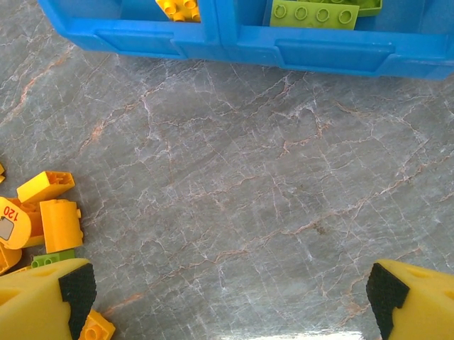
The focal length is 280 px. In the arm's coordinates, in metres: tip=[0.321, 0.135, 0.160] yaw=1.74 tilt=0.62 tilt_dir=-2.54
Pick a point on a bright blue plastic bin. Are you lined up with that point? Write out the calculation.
Bright blue plastic bin: pixel (407, 42)
Spot straight below the gripper: (280, 226)
Error right in the image ≈ 0.085 m
Error up in the image ≈ 0.118 m
Image right, in the arm's axes = (cos(yaw), sin(yaw)) = (cos(1.74), sin(1.74)) = (-0.168, 0.986)
Image up, in the arm's axes = (-sin(yaw), cos(yaw)) = (-0.986, -0.168)
Move = error right × image right + error up × image up = 0.085 × (-0.168, 0.986) + 0.118 × (-0.986, -0.168) = (-0.131, 0.064) m
Goal = tip + move = (0.321, 0.135) + (-0.131, 0.064) = (0.190, 0.199) m
Distance to move = √((-0.131)² + 0.064²) = 0.146 m
Lined up (within 0.02 m)? 0.146 ≥ 0.02, so no
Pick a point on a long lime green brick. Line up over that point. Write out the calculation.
Long lime green brick: pixel (287, 13)
Spot straight below the gripper: (280, 226)
Error right in the image ≈ 0.013 m
Error up in the image ≈ 0.164 m
Image right, in the arm's axes = (cos(yaw), sin(yaw)) = (cos(1.74), sin(1.74)) = (-0.168, 0.986)
Image up, in the arm's axes = (-sin(yaw), cos(yaw)) = (-0.986, -0.168)
Move = error right × image right + error up × image up = 0.013 × (-0.168, 0.986) + 0.164 × (-0.986, -0.168) = (-0.164, -0.015) m
Goal = tip + move = (0.321, 0.135) + (-0.164, -0.015) = (0.157, 0.120) m
Distance to move = √((-0.164)² + (-0.015)²) = 0.165 m
Lined up before the move (within 0.02 m)? 0.165 ≥ 0.02, so no
